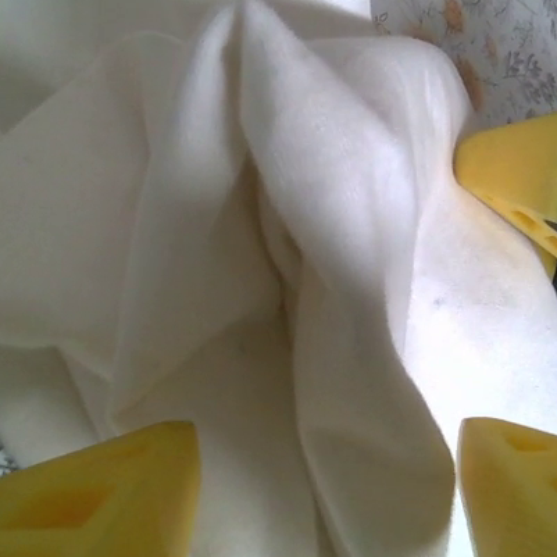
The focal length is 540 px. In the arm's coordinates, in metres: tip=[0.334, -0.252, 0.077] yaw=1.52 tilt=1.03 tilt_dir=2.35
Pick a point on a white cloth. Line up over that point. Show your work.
White cloth: at (64, 234)
Where the gripper would land: (219, 431)
Gap right in the picture ≈ -0.030 m
Gap up in the picture ≈ 0.040 m
Picture right, in the arm's axes = (cos(yaw), sin(yaw)) = (cos(1.52), sin(1.52)) = (0.051, 0.999)
Picture up, in the arm's axes = (-sin(yaw), cos(yaw)) = (-0.999, 0.051)
Move = gap right * picture right + gap up * picture up = -0.030 * (0.051, 0.999) + 0.040 * (-0.999, 0.051) = (-0.041, -0.028) m
Goal = tip + move = (0.334, -0.252) + (-0.041, -0.028) = (0.293, -0.280) m
Distance to move = sqrt((-0.041)^2 + (-0.028)^2) = 0.050 m
Lined up already (within 0.02 m)? 0.050 >= 0.02, so no
